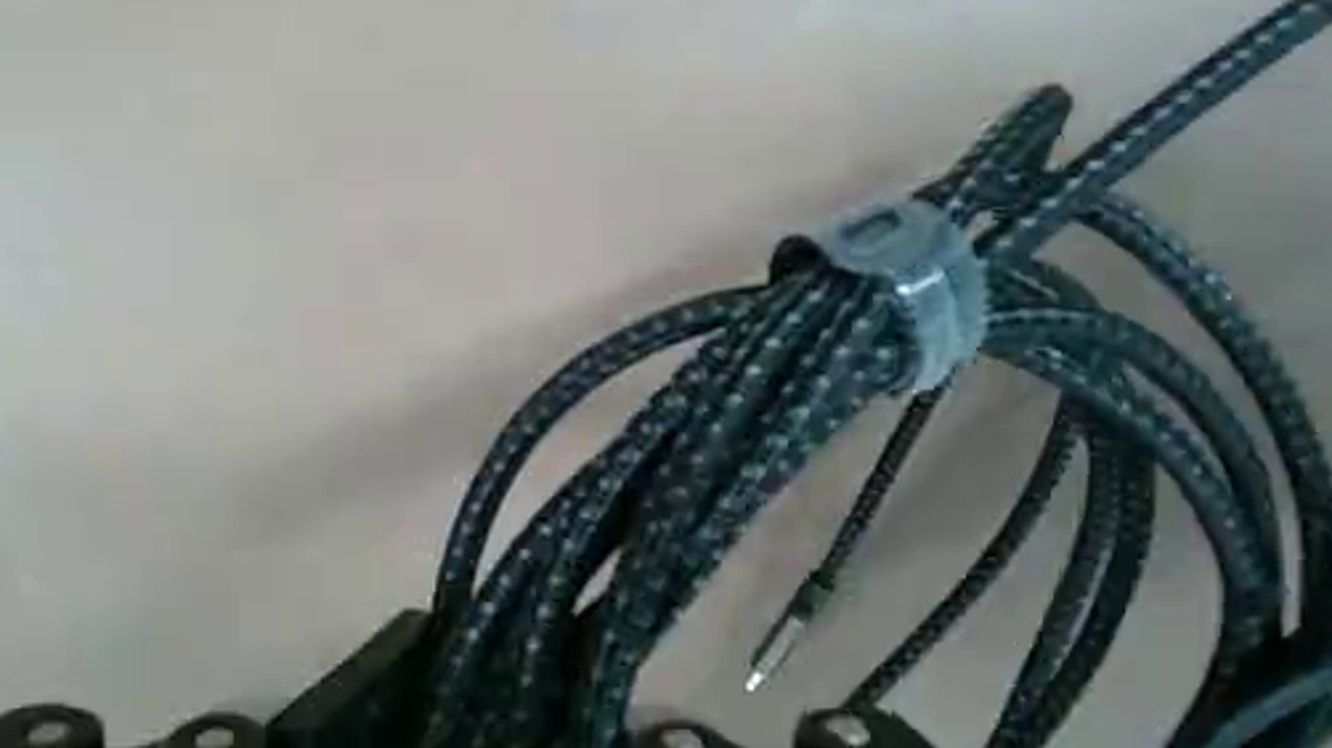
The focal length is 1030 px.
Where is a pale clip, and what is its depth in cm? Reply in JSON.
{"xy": [948, 295], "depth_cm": 11.1}
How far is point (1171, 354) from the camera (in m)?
0.133
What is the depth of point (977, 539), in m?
0.281
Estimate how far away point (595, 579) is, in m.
0.134
